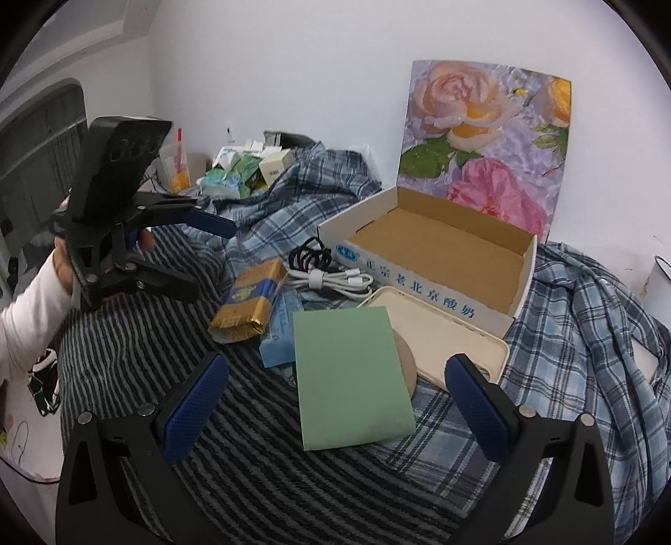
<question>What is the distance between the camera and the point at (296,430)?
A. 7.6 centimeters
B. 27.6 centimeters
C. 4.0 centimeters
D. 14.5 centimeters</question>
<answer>D. 14.5 centimeters</answer>
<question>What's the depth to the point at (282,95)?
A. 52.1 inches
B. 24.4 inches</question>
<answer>B. 24.4 inches</answer>
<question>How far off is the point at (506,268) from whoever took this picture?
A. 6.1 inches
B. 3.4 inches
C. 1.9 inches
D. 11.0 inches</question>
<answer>D. 11.0 inches</answer>
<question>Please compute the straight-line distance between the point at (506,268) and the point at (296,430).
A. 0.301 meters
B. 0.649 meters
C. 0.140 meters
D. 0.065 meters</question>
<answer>A. 0.301 meters</answer>
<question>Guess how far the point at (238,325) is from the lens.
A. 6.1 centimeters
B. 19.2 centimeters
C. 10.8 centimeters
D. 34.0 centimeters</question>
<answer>B. 19.2 centimeters</answer>
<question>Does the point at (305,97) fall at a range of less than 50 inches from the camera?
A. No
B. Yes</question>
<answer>B. Yes</answer>
